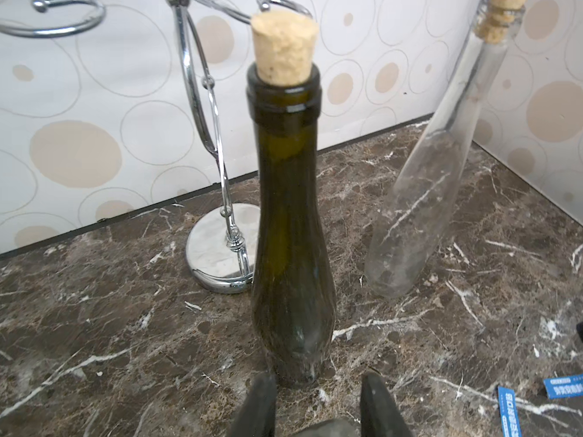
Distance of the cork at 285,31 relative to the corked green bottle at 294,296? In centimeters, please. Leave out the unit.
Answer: 14.4
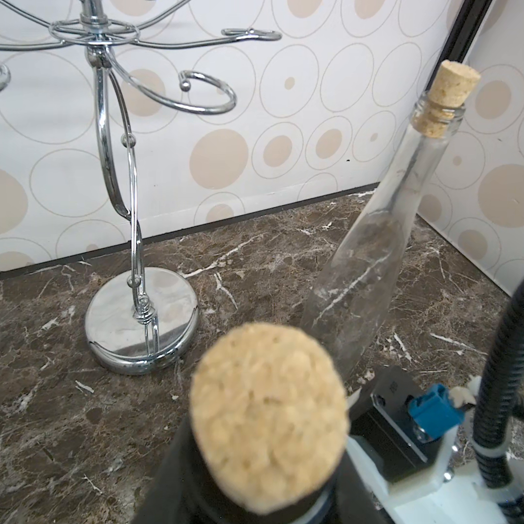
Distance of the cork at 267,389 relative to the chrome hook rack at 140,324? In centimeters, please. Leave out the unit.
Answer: 37.8
